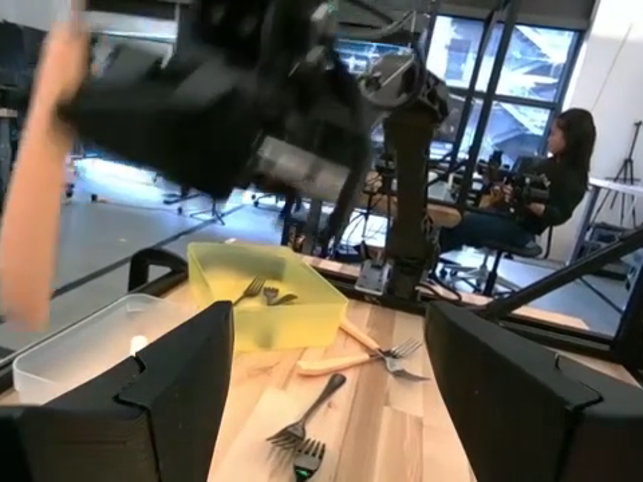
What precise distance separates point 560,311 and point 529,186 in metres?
1.48

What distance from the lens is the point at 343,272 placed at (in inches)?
34.66

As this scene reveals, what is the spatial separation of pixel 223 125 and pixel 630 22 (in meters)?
4.92

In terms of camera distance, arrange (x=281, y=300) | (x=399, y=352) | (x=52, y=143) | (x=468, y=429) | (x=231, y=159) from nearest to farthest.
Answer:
(x=468, y=429) < (x=52, y=143) < (x=231, y=159) < (x=399, y=352) < (x=281, y=300)

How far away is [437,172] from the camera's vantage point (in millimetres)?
2686

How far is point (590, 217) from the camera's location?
157.20 inches

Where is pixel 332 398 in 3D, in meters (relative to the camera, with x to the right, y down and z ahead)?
(0.012, 0.178, 0.492)

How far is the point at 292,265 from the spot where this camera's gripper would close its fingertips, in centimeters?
66.2

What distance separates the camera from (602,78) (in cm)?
402.9

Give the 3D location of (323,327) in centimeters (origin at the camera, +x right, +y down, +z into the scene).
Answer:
(0.1, 11.8, 59.6)

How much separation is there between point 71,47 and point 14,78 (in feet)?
13.92

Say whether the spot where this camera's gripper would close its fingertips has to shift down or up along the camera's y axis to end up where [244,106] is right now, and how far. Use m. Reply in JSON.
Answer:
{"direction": "up", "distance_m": 0.078}

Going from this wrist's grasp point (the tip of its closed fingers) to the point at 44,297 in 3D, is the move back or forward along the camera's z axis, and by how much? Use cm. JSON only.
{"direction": "forward", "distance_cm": 4.4}

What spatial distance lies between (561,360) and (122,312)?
496 millimetres

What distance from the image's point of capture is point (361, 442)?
430 mm

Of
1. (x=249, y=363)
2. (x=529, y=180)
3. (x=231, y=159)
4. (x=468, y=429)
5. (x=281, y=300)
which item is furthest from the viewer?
(x=529, y=180)

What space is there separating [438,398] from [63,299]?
2.26 m

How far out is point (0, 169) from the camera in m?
2.92

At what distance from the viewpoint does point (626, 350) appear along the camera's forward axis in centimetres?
71.7

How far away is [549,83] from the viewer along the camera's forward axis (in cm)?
424.4

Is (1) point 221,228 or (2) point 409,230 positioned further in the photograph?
(1) point 221,228

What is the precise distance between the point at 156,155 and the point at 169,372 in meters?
0.12

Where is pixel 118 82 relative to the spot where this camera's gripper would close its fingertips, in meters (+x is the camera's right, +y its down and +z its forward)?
(-0.074, -0.076, 0.038)

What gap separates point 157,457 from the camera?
0.196 ft

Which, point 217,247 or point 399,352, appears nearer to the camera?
point 399,352

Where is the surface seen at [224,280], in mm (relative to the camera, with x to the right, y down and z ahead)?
(-170, 69, 746)

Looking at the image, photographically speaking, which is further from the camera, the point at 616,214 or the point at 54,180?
the point at 616,214
